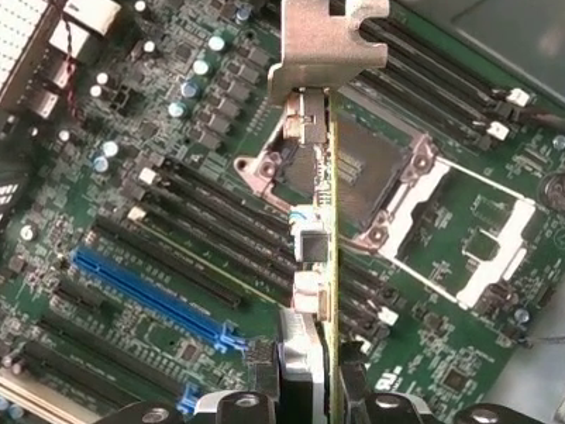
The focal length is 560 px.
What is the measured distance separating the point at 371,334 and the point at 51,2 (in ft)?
0.765

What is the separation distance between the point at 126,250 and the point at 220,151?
0.245ft

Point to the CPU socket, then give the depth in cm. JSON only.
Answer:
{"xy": [445, 203], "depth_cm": 31.2}

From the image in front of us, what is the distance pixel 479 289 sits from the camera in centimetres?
26.8

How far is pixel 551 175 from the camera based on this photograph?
31.1cm

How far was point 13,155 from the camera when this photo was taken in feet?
0.949

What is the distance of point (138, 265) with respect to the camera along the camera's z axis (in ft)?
1.004

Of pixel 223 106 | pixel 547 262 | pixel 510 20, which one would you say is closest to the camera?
pixel 510 20

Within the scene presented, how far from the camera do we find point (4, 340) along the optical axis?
0.309 metres

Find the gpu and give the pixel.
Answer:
[321, 258]

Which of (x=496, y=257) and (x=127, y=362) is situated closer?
(x=496, y=257)

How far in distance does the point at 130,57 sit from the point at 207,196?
86mm

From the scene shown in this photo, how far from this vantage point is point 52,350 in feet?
1.017

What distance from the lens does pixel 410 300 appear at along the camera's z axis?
0.317 m

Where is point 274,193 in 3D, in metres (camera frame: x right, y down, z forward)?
(-0.005, -0.010, 0.305)

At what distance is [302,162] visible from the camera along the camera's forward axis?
30.3 centimetres

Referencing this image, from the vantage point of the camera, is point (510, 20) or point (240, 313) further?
point (240, 313)

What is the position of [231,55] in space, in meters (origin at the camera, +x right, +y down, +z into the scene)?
(-0.027, -0.084, 0.296)

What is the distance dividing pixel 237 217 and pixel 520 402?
210mm
